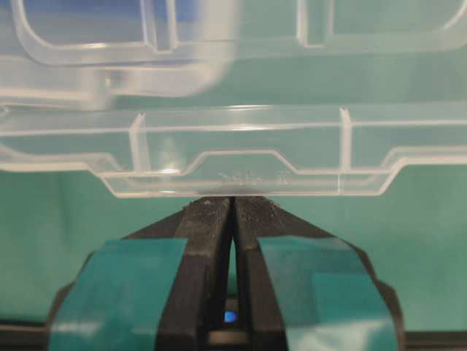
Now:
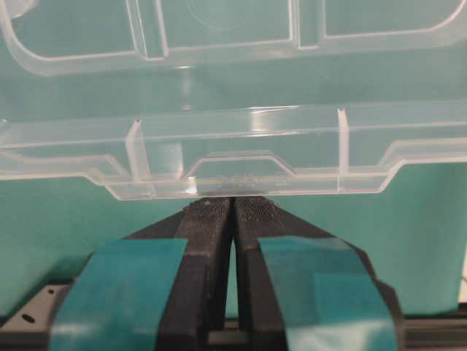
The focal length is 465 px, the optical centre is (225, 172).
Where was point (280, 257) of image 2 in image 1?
on the gripper
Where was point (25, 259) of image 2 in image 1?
hidden
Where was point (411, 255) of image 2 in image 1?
out of view
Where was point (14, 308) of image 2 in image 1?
hidden
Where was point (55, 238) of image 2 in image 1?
hidden
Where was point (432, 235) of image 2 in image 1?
out of view
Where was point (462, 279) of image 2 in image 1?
out of view
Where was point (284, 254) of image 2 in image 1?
on the gripper
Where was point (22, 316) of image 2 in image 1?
hidden
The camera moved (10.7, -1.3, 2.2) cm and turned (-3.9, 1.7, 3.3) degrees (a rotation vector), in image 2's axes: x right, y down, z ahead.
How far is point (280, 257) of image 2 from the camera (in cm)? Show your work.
Same point in image 1: it moves with the camera, so can't triangulate
Depth ~ 8.4 cm
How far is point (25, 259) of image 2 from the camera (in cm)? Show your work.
Same point in image 1: hidden, so can't triangulate
Depth ~ 41.0 cm
